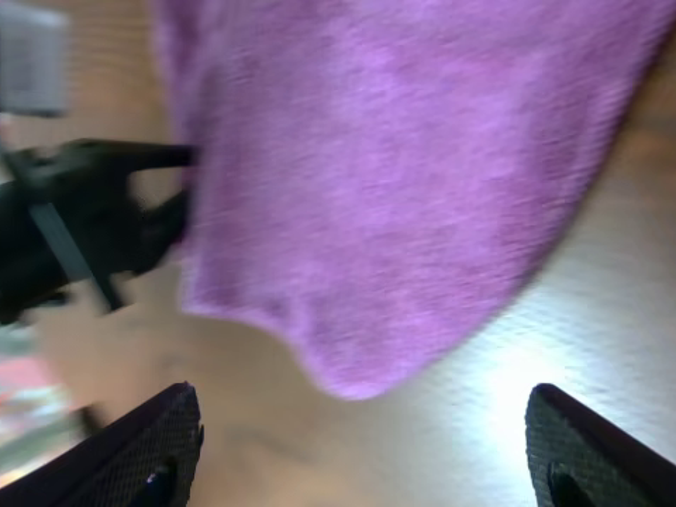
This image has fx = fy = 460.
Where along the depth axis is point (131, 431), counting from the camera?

approx. 7.2 cm

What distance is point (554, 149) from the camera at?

approx. 13.9 cm

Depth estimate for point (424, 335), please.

approx. 19.0 cm

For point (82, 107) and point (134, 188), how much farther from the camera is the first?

approx. 24.3 cm

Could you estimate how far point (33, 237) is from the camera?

approx. 20.5 cm

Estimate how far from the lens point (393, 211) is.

approx. 18.9 cm

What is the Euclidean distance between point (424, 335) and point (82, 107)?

approx. 45.0 cm

